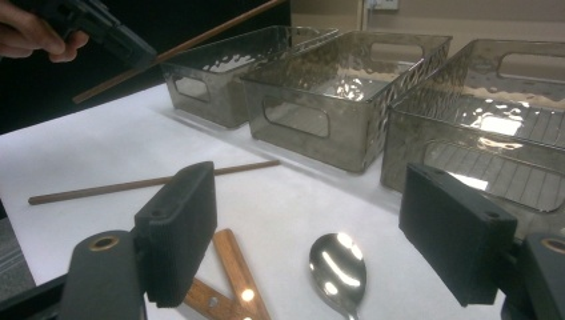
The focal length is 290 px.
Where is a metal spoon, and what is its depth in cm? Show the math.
Position in the image: (337, 264)
Opposite edges: (312, 276), (365, 276)
Apparent span = 365 - 312 = 53 px
Actual span ~ 3.4 cm
Distance = focal length * actual span / apparent span = 290 * 3.4 / 53 = 18.6 cm
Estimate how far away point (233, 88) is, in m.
0.36
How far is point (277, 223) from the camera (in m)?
0.24
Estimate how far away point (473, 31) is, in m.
1.07
